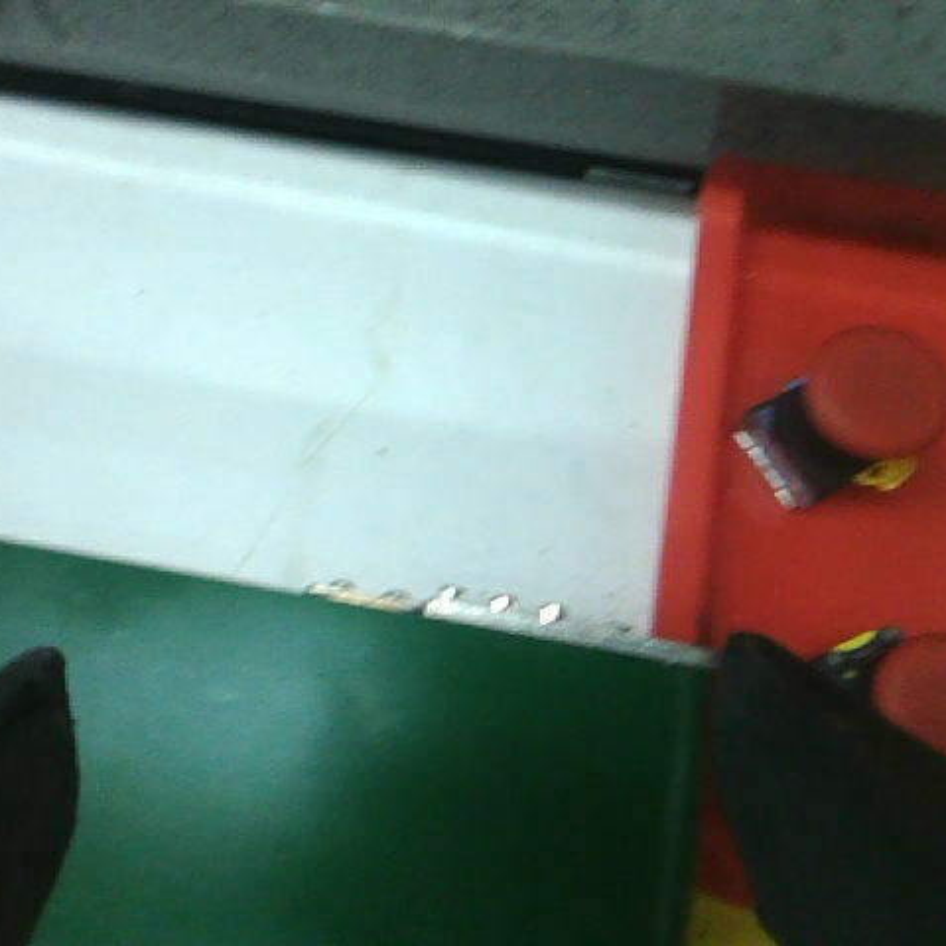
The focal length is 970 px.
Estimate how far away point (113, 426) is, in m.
0.351
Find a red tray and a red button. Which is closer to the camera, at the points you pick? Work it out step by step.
Red tray: pixel (810, 257), depth ~ 35.4 cm
Red button: pixel (879, 389), depth ~ 26.3 cm
Comparison: 26.3 < 35.4
Answer: red button
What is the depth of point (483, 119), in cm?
31.6
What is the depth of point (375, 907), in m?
0.248
